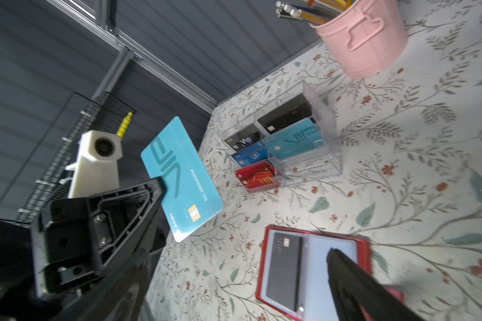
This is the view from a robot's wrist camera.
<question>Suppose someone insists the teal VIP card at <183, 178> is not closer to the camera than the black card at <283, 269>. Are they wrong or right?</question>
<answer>Wrong.</answer>
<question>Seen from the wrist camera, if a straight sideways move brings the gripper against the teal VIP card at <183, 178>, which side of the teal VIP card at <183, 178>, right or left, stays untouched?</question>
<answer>Left.</answer>
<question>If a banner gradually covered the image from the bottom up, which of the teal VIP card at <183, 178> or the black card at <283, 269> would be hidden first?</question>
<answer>The black card.</answer>
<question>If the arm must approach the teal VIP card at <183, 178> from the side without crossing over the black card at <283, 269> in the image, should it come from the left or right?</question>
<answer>Left.</answer>
